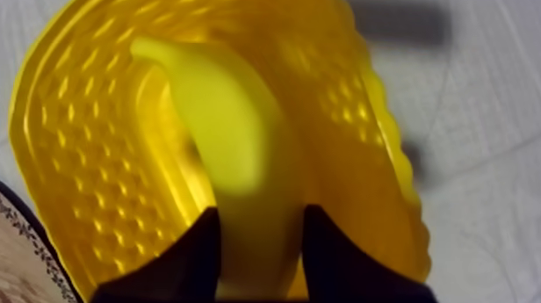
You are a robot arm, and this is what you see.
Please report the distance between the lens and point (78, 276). 6.2 inches.
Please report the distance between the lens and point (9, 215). 10.5 inches.
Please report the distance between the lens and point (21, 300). 11.8 inches.
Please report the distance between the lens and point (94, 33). 6.5 inches.
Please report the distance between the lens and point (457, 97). 8.6 inches.
